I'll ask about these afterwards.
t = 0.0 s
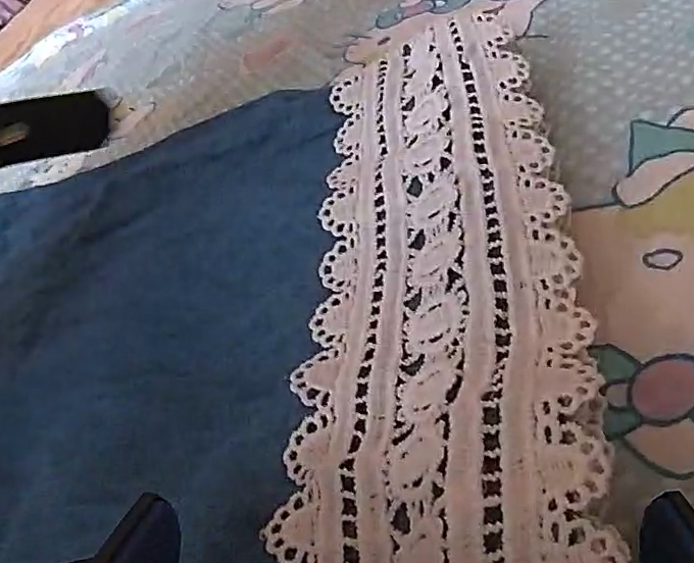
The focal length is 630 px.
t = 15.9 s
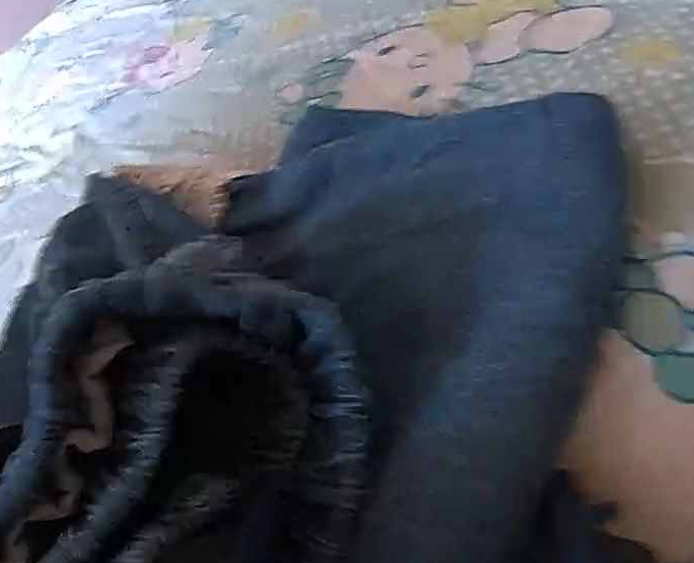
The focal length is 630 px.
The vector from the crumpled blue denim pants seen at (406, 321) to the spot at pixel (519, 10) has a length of 15.2 centimeters.
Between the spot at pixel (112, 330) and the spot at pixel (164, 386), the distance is 1.5 centimeters.
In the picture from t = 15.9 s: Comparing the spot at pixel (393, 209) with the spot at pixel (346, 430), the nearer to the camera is the spot at pixel (346, 430).
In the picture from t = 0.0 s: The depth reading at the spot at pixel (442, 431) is 11.7 centimeters.
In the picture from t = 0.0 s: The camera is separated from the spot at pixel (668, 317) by 12.6 centimeters.
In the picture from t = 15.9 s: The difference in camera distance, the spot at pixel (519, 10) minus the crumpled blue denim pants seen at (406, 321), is 8.6 centimeters.
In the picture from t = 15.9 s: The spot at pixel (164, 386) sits 11.3 centimeters from the camera.
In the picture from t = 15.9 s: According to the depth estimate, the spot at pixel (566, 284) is 12.2 centimeters from the camera.
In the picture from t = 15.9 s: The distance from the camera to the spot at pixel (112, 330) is 11.3 centimeters.
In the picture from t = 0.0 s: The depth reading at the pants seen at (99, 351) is 20.3 centimeters.
